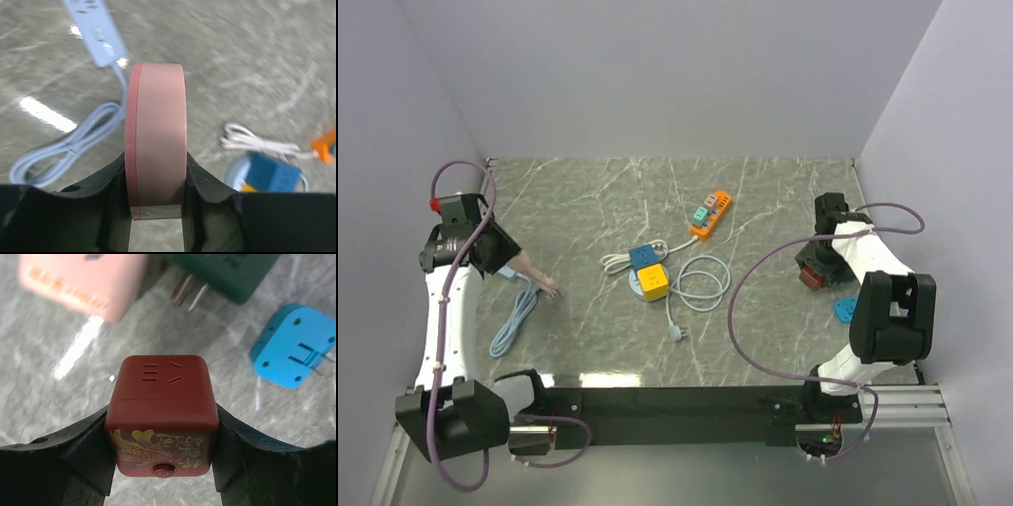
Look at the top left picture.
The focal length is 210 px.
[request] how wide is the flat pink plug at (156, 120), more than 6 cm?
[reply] No
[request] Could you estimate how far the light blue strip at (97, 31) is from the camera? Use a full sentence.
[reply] Measured from the camera, the light blue strip at (97, 31) is 25.8 cm away.
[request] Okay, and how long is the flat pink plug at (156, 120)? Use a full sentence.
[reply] Taking its longest dimension, the flat pink plug at (156, 120) measures about 8.5 cm.
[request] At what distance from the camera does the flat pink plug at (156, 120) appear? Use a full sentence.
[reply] In camera coordinates, the flat pink plug at (156, 120) has a depth of 9.5 cm.
